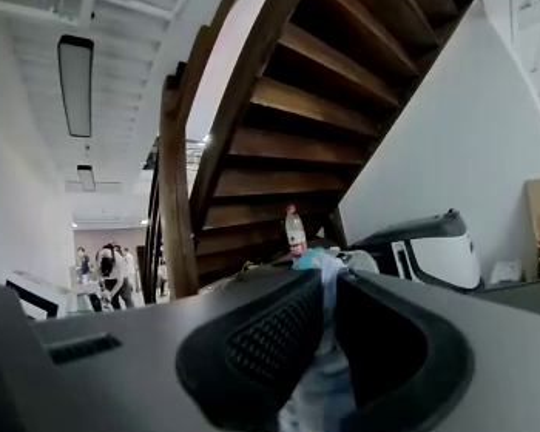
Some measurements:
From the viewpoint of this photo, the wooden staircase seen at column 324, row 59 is 87.7 centimeters away.
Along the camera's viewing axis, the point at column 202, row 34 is 106.7 centimeters out.
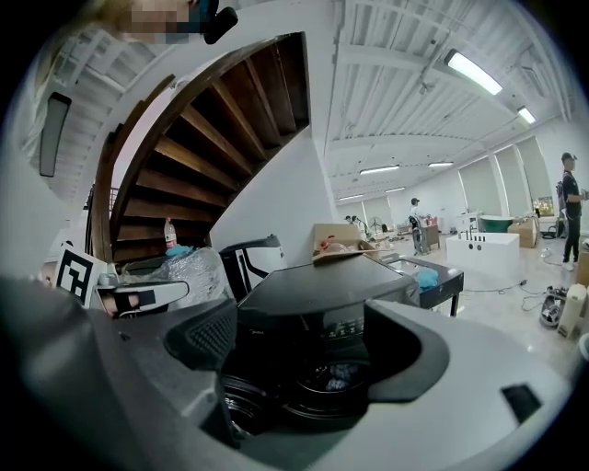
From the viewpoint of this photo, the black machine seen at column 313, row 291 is 45.3 centimeters away.
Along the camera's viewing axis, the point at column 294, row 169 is 169.8 centimeters out.
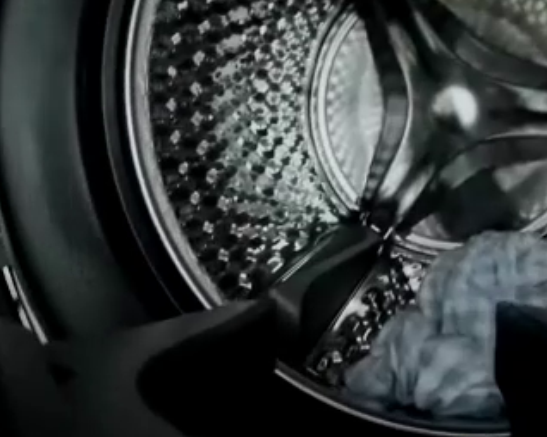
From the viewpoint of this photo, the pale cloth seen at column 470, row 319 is 17.1 centimeters away.
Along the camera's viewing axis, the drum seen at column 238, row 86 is 35.6 centimeters out.
